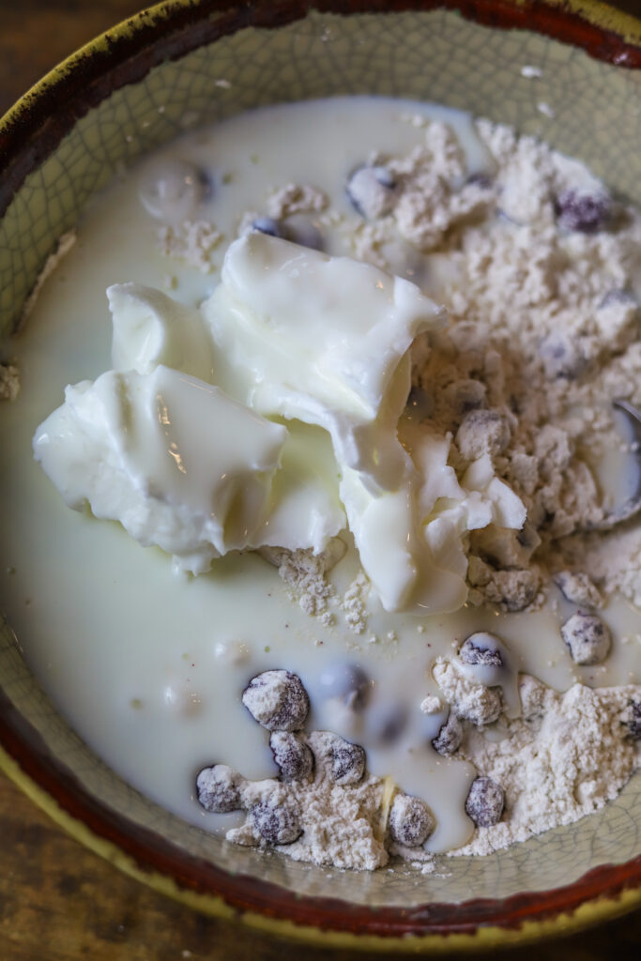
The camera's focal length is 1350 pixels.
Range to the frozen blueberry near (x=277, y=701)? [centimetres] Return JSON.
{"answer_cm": 24.6}
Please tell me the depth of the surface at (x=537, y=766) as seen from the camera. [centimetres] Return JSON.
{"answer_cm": 25.4}
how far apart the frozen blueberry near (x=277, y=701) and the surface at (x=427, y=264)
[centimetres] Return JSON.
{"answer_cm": 9.5}
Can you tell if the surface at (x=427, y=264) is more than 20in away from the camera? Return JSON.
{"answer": false}
